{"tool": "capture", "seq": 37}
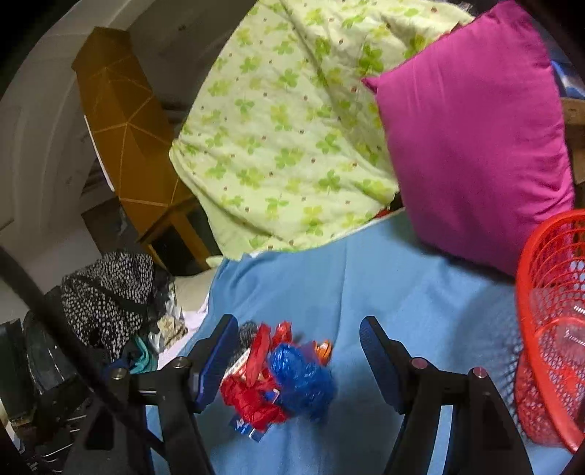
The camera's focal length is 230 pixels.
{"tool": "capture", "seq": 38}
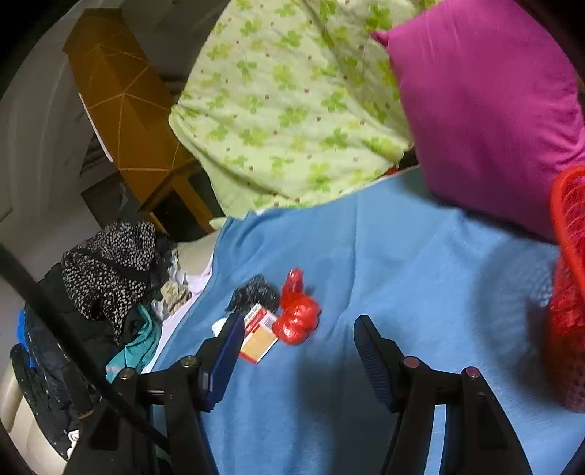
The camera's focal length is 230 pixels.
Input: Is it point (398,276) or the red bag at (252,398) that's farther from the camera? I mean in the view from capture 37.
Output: Point (398,276)
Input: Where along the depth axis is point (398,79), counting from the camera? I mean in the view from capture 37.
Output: 0.251 meters
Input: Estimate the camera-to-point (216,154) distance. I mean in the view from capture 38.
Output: 0.912 meters
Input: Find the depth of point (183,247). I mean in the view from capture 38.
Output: 1.019 meters
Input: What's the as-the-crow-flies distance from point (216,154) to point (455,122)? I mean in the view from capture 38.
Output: 0.961 meters
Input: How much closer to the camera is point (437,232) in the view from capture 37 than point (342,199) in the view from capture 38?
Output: 0.334 meters
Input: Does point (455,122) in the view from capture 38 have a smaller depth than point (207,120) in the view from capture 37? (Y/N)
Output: Y
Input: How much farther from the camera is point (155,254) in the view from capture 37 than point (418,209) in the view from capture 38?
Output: 0.747 meters
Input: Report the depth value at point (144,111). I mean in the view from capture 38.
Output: 0.790 meters
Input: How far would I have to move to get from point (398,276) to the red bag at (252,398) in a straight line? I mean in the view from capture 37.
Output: 0.329 meters
